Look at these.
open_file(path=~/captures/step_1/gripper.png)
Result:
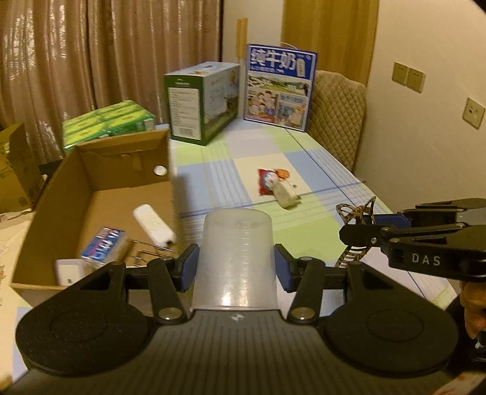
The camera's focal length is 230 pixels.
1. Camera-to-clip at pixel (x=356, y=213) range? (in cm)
Roughly 18.9 cm from the viewpoint.
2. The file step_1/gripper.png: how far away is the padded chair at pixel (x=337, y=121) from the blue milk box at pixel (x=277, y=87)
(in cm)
Looks like 36.6 cm.
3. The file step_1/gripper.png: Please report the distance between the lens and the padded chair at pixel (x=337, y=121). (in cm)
87.6 cm or so.
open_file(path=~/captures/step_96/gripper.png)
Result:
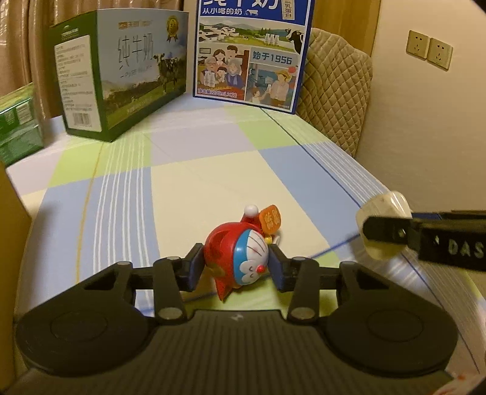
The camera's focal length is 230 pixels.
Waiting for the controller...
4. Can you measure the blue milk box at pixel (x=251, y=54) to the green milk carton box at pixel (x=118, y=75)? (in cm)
That's roughly 25.0 cm.
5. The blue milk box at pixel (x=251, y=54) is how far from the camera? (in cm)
I'd say 37.9 cm.
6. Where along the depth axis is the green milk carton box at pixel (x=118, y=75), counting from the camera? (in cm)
About 26.4 cm from the camera.
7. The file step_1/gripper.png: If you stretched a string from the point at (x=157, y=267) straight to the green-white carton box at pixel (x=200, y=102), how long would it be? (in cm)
Roughly 53.5 cm.
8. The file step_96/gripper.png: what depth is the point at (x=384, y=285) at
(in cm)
It's 6.7 cm away.
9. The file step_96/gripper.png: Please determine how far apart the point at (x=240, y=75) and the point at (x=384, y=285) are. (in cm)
Approximately 44.0 cm.
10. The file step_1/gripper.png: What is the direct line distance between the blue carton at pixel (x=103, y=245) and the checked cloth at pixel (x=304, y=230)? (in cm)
It's about 35.0 cm.
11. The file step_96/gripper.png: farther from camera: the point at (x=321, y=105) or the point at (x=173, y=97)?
The point at (x=321, y=105) is further away.
